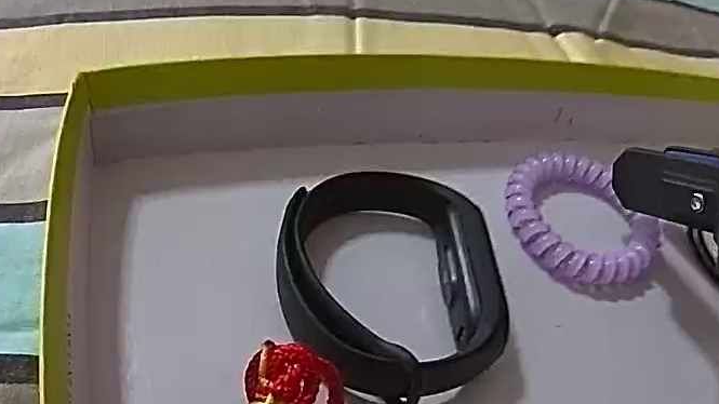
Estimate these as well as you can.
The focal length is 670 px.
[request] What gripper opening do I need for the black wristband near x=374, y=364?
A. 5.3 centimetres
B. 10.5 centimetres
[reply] A
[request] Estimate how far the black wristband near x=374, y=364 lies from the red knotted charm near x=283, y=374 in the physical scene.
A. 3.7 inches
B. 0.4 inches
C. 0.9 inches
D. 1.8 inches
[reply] C
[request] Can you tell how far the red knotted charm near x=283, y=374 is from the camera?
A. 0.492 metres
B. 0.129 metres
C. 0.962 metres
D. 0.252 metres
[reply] B
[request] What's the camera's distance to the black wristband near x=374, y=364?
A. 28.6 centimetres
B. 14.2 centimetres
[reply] B
